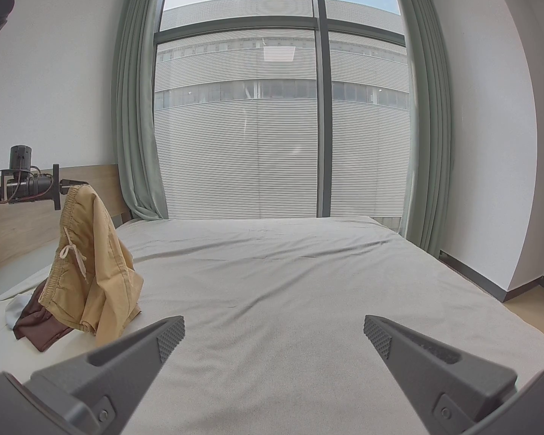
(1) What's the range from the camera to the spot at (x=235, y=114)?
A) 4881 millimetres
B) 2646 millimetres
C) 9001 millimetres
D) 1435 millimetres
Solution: D
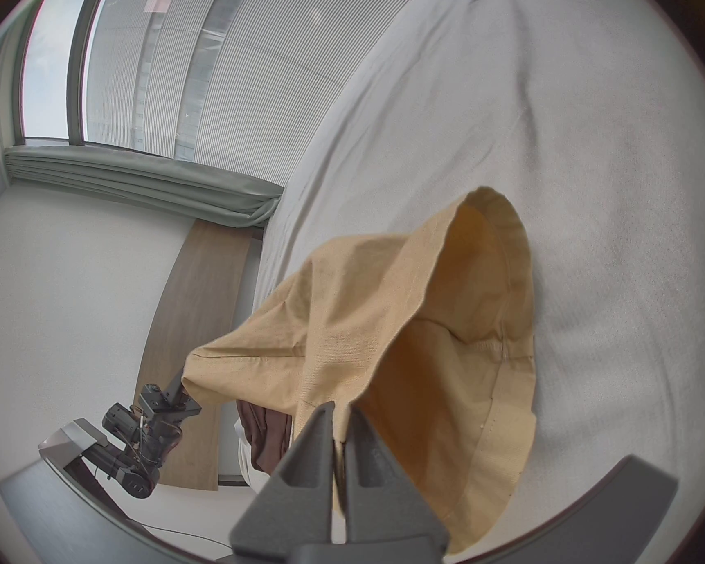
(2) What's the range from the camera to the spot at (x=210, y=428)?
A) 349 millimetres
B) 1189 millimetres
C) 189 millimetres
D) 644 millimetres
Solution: D
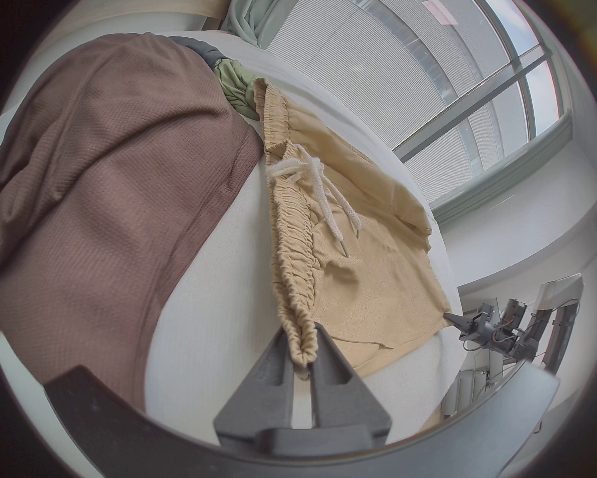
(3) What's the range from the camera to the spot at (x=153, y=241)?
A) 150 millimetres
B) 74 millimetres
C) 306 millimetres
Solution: B
